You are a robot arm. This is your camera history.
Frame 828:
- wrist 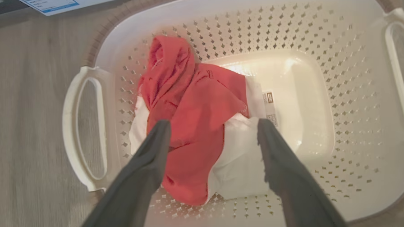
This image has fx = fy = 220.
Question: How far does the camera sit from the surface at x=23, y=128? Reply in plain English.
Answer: Roughly 46.4 centimetres from the viewpoint.

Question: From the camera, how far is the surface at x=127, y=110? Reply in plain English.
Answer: About 28.8 centimetres.

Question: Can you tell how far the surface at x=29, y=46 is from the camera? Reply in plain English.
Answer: 47.7 centimetres.

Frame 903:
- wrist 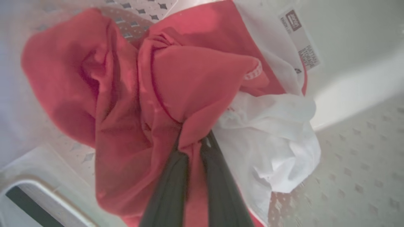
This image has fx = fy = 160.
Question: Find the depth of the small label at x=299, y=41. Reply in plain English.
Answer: The depth is 14.9 centimetres.

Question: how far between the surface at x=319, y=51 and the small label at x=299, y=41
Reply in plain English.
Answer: They're about 2.1 centimetres apart.

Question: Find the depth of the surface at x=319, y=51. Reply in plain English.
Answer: It's roughly 14.8 centimetres from the lens.

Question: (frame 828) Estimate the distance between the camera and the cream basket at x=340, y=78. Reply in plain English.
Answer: I'd say 24.9 centimetres.

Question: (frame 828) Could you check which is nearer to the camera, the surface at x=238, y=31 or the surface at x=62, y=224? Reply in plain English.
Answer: The surface at x=238, y=31 is the nearer one.

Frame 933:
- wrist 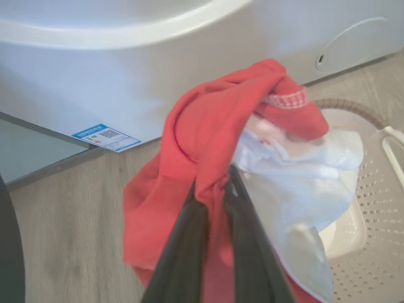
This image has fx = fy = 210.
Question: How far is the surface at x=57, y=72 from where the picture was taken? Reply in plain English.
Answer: 24.3 centimetres or so.

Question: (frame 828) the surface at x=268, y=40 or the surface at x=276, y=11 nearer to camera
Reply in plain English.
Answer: The surface at x=276, y=11, I think.

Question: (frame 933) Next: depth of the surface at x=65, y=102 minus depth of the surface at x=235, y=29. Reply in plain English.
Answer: Around 6.9 centimetres deeper.

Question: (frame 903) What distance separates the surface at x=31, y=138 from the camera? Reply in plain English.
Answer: Its depth is about 10.8 centimetres.

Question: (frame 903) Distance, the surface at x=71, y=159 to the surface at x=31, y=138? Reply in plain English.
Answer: ~3.3 centimetres

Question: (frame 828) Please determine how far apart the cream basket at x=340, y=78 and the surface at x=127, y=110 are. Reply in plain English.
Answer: 26.2 centimetres

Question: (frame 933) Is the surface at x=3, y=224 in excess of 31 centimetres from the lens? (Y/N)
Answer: N

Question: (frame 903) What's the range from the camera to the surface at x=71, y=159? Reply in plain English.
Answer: Estimated at 13.0 centimetres.

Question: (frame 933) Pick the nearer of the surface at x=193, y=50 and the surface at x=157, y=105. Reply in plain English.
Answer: That's the surface at x=193, y=50.

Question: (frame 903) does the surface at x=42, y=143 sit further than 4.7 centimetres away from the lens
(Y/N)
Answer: Y

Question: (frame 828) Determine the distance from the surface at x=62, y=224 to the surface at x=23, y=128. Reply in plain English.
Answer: approx 20.3 centimetres

